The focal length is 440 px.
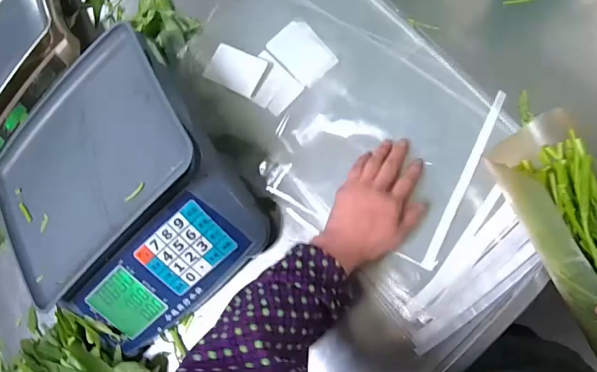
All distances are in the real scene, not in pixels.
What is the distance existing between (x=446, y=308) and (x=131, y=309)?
0.408 meters

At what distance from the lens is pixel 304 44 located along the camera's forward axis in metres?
0.599

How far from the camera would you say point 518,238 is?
19.24 inches

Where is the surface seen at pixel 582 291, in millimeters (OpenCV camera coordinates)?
(281, 120, 372)

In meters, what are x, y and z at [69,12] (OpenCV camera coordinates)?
(-0.488, -0.309, 0.739)

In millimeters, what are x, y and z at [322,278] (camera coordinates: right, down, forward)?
(21, 90, 422)

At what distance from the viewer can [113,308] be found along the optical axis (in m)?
0.541

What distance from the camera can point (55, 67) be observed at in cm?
65.6

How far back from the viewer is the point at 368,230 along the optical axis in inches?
18.45

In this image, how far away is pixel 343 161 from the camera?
1.828 feet

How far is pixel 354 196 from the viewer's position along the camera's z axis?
494 millimetres

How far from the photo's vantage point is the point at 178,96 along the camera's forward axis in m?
0.565

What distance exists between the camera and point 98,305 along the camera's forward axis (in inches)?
21.05
